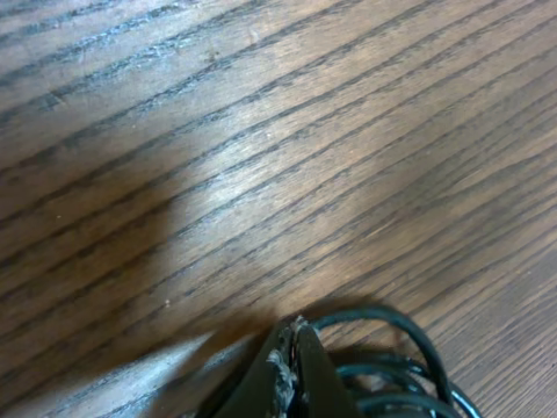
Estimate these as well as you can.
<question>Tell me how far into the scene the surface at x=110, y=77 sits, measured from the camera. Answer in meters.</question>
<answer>0.084 m.</answer>
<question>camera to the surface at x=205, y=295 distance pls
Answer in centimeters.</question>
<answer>10.0 cm.</answer>
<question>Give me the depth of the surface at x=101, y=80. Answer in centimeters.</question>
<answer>8.3 cm.</answer>
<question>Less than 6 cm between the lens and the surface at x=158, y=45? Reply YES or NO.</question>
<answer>NO.</answer>
